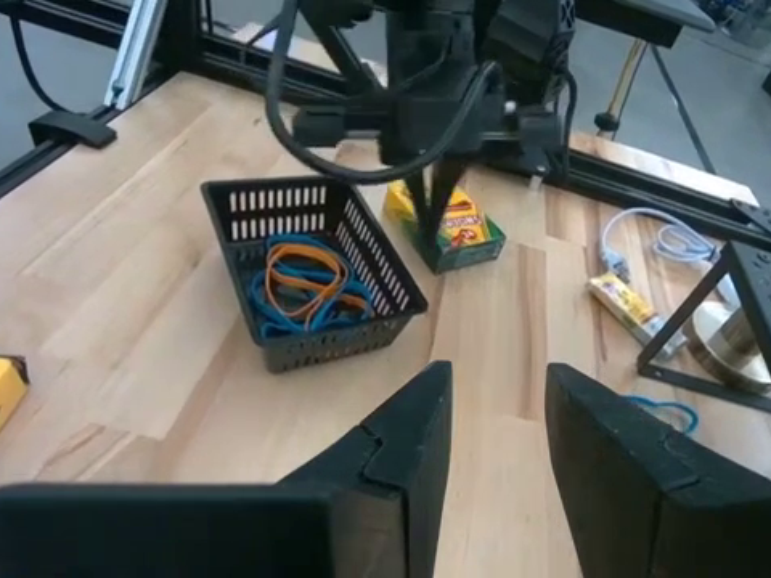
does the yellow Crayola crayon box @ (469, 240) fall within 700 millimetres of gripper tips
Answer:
Yes.
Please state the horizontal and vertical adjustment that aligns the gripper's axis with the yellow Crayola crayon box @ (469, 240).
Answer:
Left by 3 millimetres and down by 62 millimetres.
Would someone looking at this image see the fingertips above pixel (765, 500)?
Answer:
Yes.
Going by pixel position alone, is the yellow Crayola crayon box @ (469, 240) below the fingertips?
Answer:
No.
